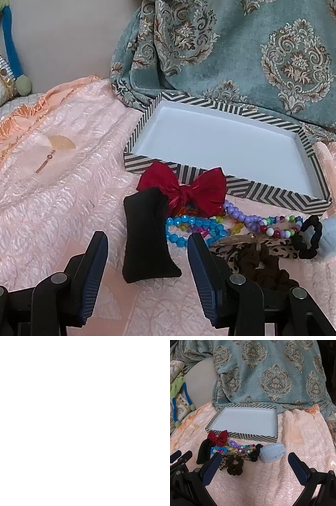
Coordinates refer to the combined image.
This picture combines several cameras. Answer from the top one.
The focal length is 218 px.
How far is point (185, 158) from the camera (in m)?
0.350
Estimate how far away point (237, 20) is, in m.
0.366
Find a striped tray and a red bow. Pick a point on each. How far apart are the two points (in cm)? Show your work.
Striped tray: at (273, 191), depth ≈ 26.4 cm
Red bow: at (181, 187), depth ≈ 26.4 cm
Gap in the image plane ≈ 13.2 cm
Depth gap = 26.4 - 26.4 = 0.0 cm
Total distance = √(gap in the image plane² + depth gap²) = √(13.2² + 0.0²) = 13.2 cm
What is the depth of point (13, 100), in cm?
60.6
